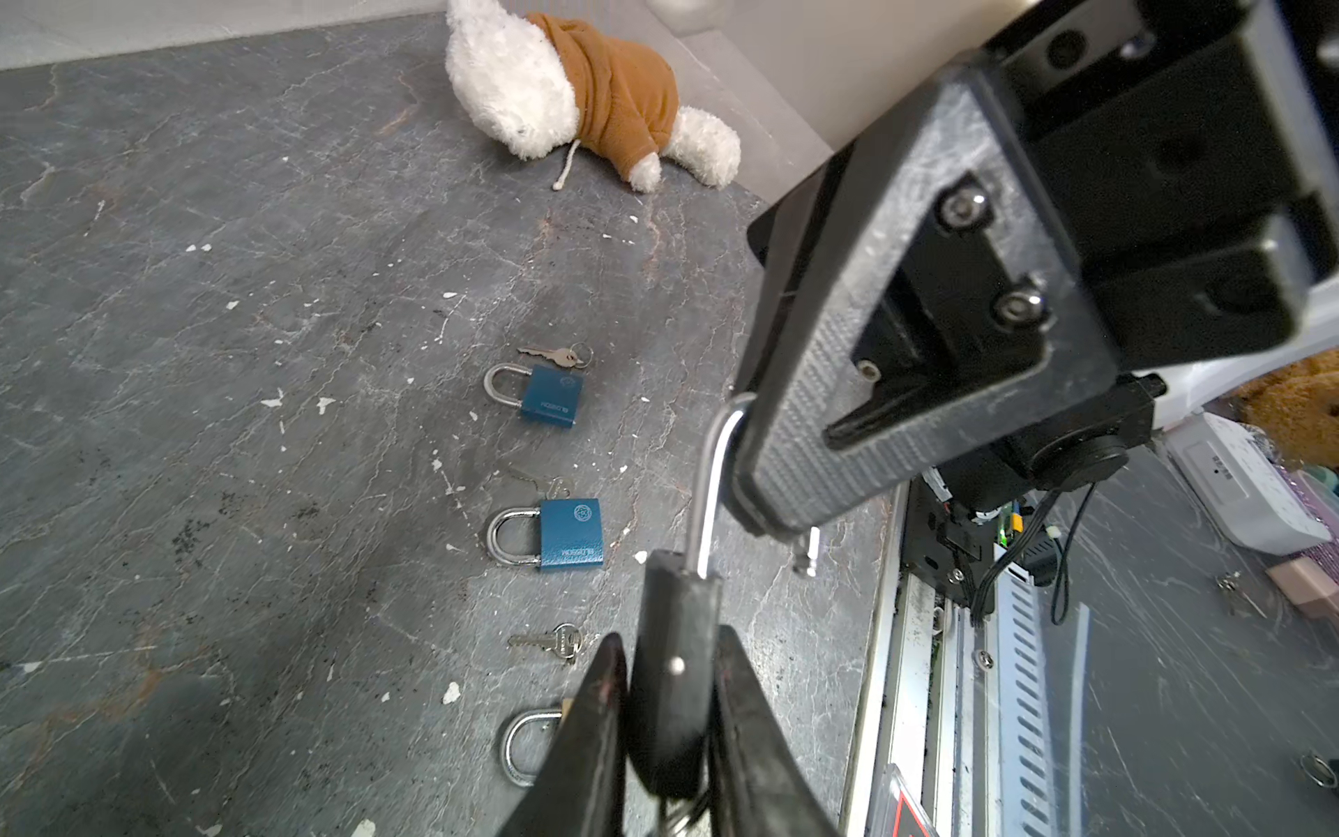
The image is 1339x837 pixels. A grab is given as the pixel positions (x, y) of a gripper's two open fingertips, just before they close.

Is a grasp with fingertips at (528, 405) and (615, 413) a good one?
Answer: No

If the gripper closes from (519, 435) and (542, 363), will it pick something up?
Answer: Yes

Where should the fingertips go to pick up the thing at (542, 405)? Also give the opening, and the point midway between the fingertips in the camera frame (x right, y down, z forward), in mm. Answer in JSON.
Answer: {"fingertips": [[526, 444], [553, 361]], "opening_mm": 68, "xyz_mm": [-87, 2, 317]}

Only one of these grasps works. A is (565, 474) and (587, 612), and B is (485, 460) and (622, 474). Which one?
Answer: A

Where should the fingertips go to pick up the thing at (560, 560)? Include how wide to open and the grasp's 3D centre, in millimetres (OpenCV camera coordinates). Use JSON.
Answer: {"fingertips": [[543, 595], [543, 489]], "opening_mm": 58, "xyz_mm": [-71, 75, 265]}

